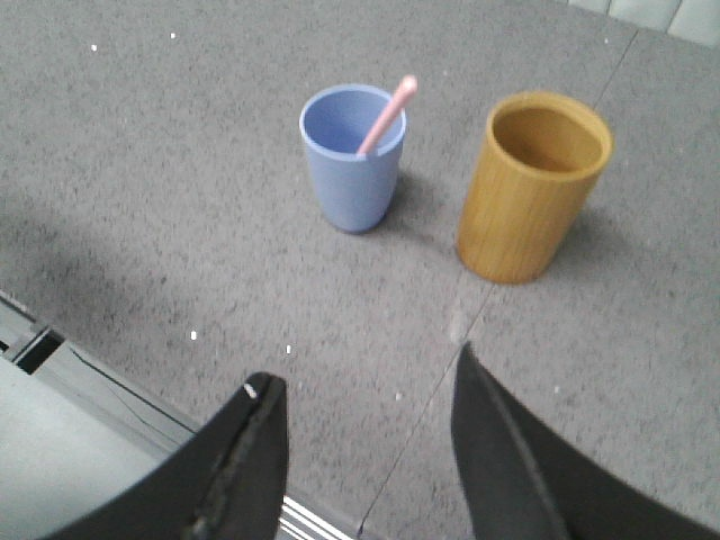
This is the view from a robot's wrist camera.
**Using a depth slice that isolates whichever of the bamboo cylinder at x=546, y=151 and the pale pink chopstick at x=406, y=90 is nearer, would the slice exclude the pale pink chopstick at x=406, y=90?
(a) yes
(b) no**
b

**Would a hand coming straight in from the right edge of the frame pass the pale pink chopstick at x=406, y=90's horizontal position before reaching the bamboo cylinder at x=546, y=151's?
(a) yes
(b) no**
b

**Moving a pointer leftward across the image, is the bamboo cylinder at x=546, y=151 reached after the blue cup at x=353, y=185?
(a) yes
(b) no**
b

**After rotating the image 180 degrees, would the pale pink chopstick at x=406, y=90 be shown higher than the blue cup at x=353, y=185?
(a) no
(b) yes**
a

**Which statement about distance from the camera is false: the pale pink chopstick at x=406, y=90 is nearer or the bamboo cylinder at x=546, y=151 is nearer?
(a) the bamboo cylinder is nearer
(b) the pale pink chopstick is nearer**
a

